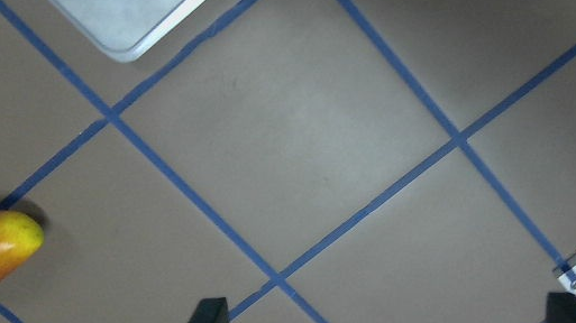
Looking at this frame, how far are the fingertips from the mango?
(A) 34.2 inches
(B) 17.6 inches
B

